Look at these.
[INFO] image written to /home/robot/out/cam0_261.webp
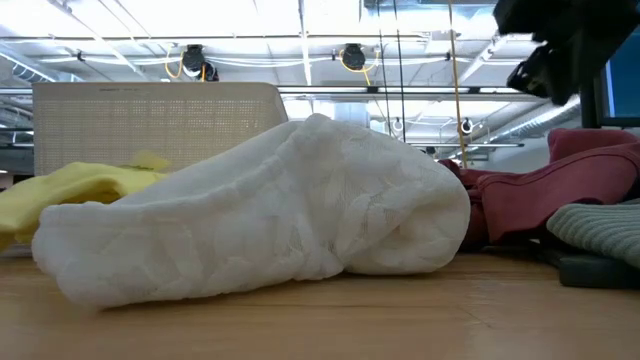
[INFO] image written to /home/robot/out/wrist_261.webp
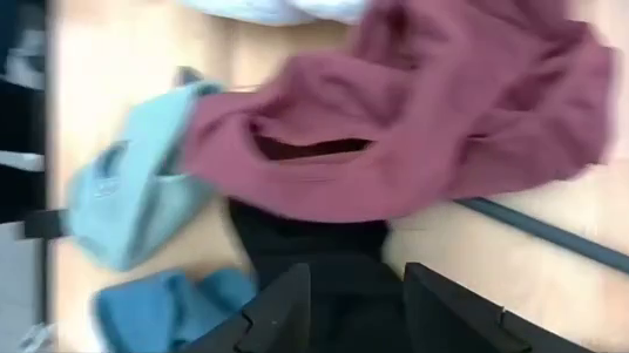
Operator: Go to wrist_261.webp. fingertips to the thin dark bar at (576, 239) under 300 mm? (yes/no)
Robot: Yes
